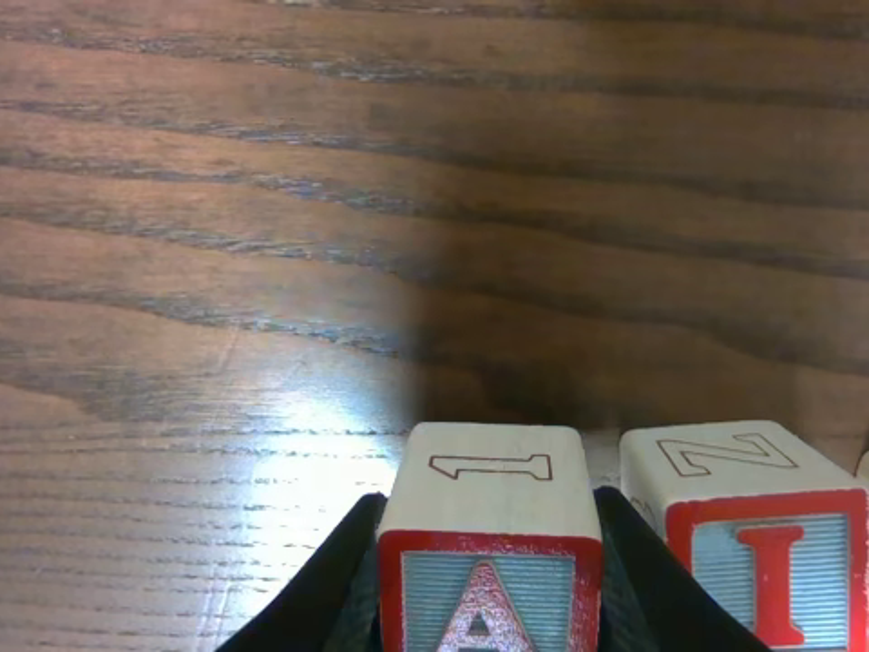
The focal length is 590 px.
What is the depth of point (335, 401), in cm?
11.4
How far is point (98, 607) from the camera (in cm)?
12.3
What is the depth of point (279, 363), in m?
0.113
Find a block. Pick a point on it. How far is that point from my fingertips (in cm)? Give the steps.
Where the fingertips would meet: pixel (478, 539), depth ≈ 9.5 cm
Block: pixel (491, 531), depth ≈ 7.4 cm
Forward = object depth - fingertip depth = 7.4 - 9.5 = -2.1 cm
Right of the fingertips ≈ 0.2 cm
Down from the fingertips ≈ -0.9 cm
Distance = sqrt(forward^2 + right^2 + down^2) = sqrt((-2.1)^2 + 0.2^2 + (-0.9)^2) = 2.3 cm
